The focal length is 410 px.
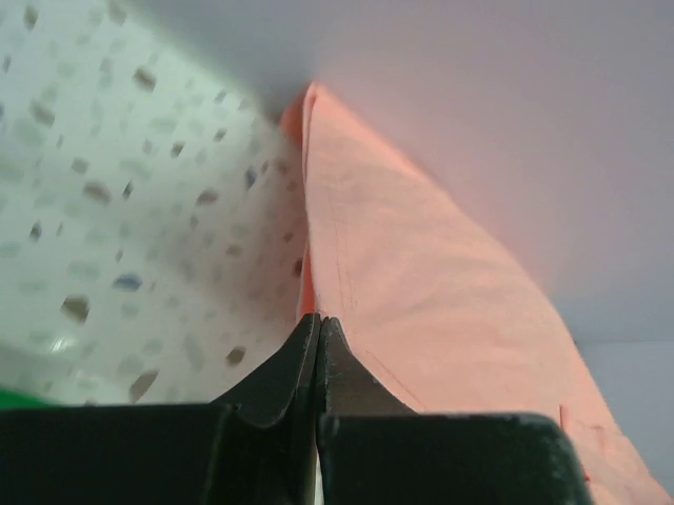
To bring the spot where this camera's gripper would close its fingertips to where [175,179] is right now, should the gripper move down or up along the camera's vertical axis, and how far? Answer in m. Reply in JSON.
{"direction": "up", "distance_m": 0.091}

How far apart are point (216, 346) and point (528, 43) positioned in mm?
361

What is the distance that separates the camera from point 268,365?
3.78 inches

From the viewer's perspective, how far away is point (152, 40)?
36.7cm

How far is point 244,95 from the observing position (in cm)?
42.6

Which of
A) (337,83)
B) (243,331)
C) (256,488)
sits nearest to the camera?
(256,488)

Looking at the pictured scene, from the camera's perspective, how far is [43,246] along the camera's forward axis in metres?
0.28

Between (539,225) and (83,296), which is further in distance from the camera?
(539,225)

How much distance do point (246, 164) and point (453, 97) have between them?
0.696ft

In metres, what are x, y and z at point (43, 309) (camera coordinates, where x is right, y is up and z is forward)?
(-0.204, -0.037, 0.276)

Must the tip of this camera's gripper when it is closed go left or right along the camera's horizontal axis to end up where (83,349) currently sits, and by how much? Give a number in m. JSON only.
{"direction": "left", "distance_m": 0.175}

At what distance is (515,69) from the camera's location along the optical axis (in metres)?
0.35

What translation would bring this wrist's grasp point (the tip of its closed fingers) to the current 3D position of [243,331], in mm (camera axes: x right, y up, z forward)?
(-83, -45, 224)

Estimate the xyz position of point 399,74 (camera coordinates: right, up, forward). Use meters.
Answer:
(0.052, 0.170, 0.383)

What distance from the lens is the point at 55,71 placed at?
0.31m

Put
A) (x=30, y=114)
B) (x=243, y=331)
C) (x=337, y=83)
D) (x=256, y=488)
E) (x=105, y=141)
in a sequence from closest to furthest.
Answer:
1. (x=256, y=488)
2. (x=30, y=114)
3. (x=105, y=141)
4. (x=243, y=331)
5. (x=337, y=83)

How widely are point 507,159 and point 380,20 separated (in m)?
0.21

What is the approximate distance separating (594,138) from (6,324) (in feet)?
1.67

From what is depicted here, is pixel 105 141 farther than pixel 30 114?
Yes

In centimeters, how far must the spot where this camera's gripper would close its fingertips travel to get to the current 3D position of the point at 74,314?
23.0

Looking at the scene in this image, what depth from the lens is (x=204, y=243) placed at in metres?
0.36

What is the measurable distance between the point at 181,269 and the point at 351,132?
0.729 ft

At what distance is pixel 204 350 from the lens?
0.34 meters

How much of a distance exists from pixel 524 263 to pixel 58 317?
2.006ft

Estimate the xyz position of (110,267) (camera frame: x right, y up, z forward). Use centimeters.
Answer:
(-17.7, -0.9, 30.8)

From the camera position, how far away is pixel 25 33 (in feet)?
0.99

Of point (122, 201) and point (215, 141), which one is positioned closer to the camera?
point (122, 201)
